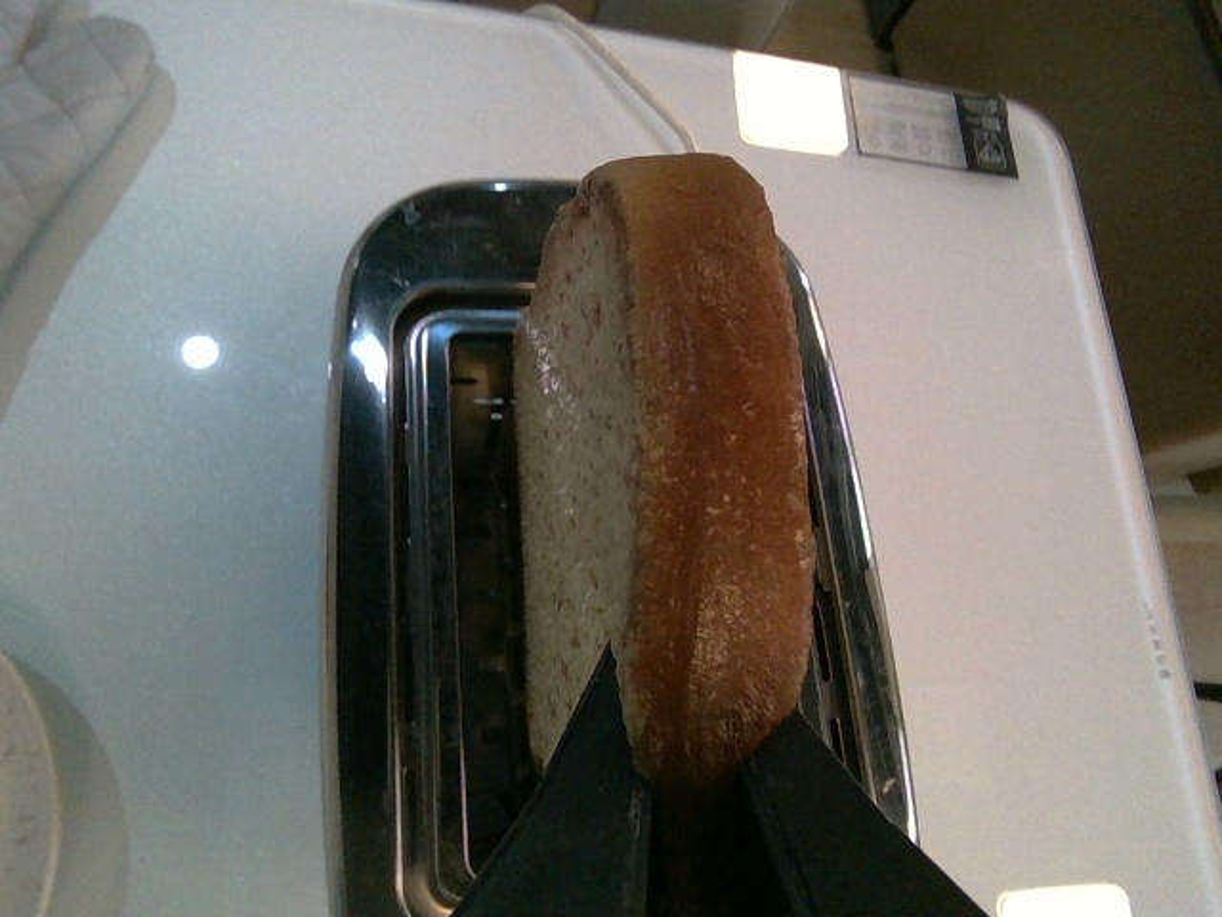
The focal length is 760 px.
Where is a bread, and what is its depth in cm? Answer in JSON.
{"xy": [669, 549], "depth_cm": 7.1}
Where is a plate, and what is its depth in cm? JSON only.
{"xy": [27, 765], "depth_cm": 30.4}
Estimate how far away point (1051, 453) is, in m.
0.498
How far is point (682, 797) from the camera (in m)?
0.071
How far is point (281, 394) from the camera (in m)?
0.390
